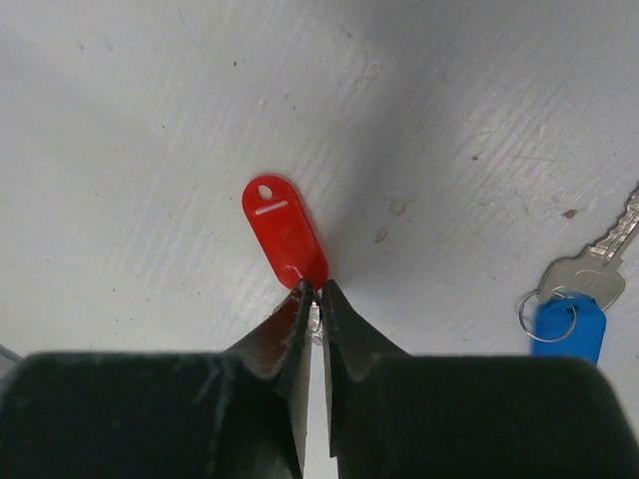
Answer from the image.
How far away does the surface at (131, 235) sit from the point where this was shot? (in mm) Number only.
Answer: 164
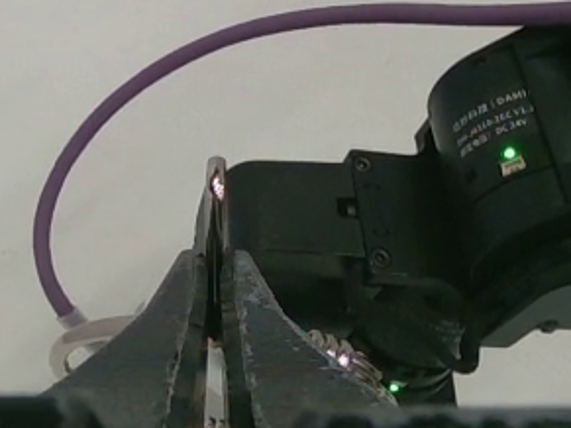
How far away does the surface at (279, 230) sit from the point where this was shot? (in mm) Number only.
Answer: 253
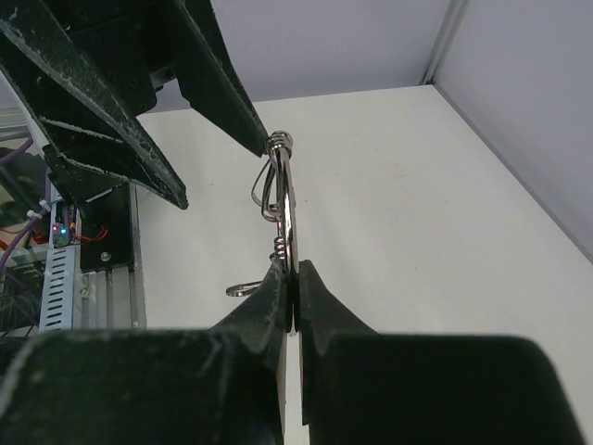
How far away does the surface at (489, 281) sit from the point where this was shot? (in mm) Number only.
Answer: 559
